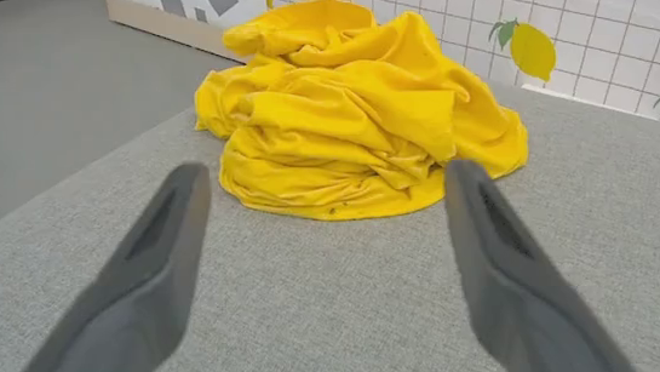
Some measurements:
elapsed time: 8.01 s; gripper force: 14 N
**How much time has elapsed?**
The elapsed time is 8.01 s.

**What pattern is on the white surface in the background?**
It has a grid of thin lines forming squares.

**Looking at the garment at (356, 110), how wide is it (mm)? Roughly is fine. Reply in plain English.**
roughly 158 mm

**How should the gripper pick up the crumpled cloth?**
Pinch a raised fold and lift gently

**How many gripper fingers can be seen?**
Two gripper fingers

